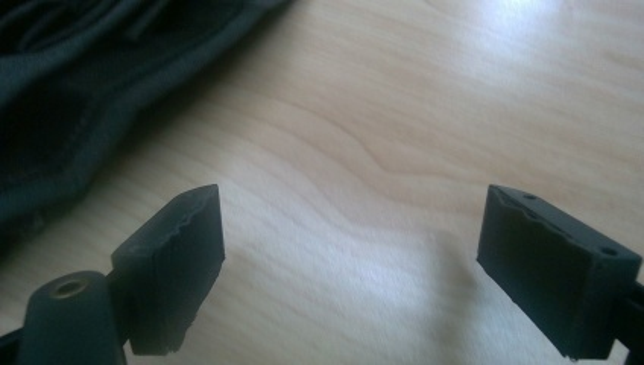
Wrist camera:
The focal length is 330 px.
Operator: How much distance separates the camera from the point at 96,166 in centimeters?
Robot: 11.4 centimetres
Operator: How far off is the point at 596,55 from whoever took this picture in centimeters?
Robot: 15.9 centimetres
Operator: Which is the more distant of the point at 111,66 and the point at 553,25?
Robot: The point at 553,25
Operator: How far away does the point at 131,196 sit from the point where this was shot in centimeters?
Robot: 12.5 centimetres
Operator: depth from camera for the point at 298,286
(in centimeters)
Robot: 10.9 centimetres
